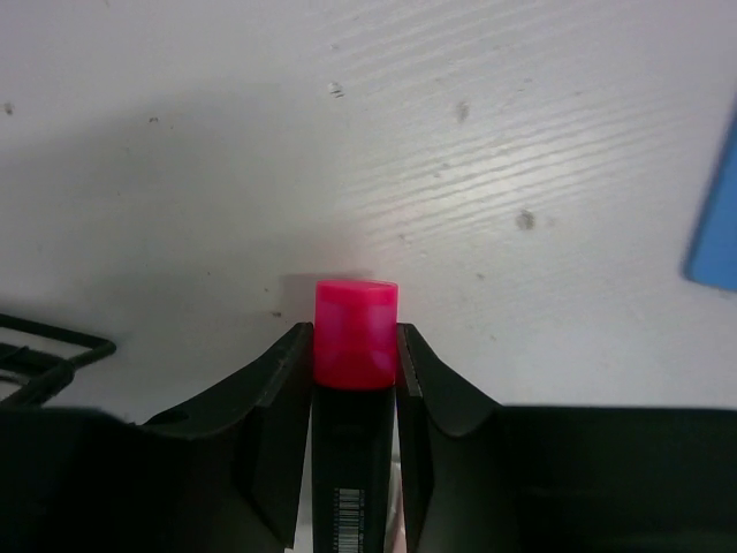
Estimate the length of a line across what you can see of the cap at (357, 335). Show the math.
Actual size ≈ 2.4 cm
Endpoints: (315, 334), (396, 336)
Size in pixels = √((396 - 315)² + (336 - 334)²) = 81 px
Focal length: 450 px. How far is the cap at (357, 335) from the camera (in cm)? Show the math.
Distance = focal length × actual size / size in pixels = 450 × 2.4 / 81 = 13.3 cm
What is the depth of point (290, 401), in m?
0.096
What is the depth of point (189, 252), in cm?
15.6
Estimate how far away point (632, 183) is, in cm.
16.8
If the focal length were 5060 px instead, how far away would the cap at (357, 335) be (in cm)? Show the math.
Distance = focal length × actual size / size in pixels = 5060 × 2.4 / 81 = 149.9 cm
